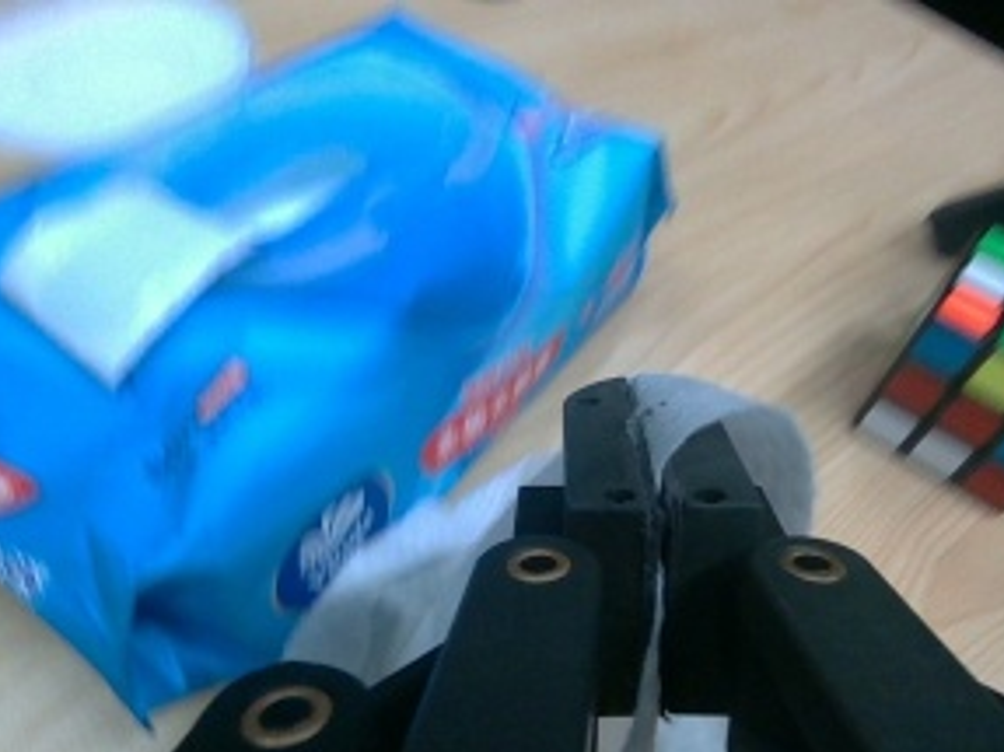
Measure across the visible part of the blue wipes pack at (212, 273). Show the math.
True size ~ 12.0 cm
Edge pixels: (94, 155), (431, 492)
Apparent size = sqrt((431 - 94)**2 + (492 - 155)**2) = 477 px
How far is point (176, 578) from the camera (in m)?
0.131
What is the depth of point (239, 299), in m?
0.155
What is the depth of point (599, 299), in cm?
23.8
